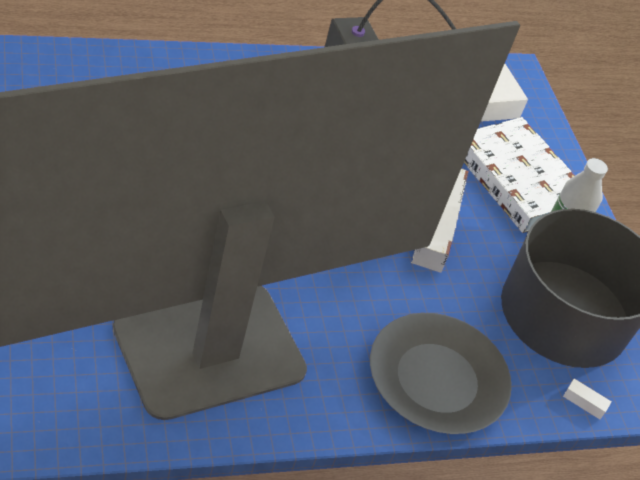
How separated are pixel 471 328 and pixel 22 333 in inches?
24.18

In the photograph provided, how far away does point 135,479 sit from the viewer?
4.291 ft

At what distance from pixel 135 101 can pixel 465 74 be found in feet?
1.272

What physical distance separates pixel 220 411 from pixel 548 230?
557 mm

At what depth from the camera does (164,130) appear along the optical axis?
108.4 centimetres

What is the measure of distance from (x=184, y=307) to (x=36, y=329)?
0.262 metres

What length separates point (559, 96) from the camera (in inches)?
122.00

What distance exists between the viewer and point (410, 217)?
139.5 cm

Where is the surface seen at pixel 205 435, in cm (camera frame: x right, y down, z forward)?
(-14.0, 23.8, 134.4)

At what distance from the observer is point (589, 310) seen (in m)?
1.609

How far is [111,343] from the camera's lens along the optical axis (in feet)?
4.615

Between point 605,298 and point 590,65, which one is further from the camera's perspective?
point 590,65

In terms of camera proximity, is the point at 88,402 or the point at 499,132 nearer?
the point at 88,402

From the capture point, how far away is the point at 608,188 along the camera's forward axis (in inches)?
113.19

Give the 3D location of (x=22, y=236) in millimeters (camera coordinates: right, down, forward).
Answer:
(-299, -4, 1110)

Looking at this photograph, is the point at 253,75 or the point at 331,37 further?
the point at 331,37

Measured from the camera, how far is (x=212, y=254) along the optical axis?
4.153ft
